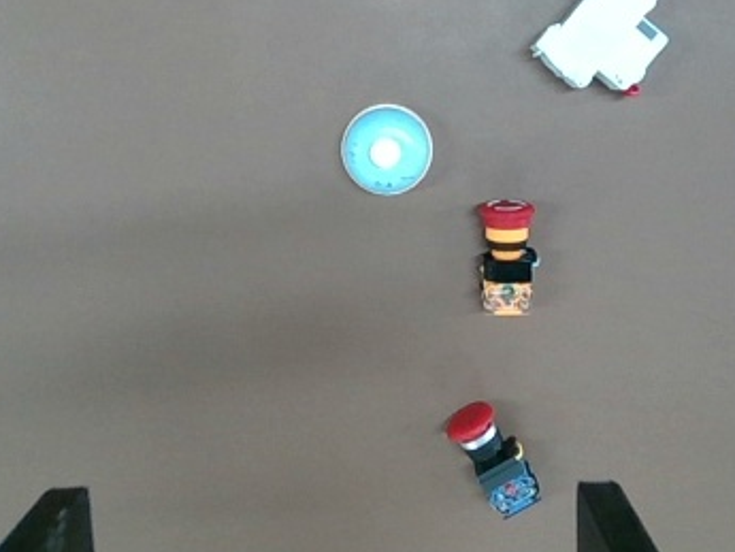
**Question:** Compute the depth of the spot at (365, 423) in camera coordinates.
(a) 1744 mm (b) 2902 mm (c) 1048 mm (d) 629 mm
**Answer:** (d) 629 mm

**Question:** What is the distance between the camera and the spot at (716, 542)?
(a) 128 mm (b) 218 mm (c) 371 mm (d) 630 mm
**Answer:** (d) 630 mm

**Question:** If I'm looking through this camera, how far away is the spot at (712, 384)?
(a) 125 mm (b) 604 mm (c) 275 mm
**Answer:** (b) 604 mm

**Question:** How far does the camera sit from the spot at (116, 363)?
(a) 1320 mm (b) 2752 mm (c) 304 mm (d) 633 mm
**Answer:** (d) 633 mm

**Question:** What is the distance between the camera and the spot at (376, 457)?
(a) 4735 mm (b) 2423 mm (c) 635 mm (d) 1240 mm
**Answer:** (c) 635 mm

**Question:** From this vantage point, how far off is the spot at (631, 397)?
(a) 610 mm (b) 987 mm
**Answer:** (a) 610 mm

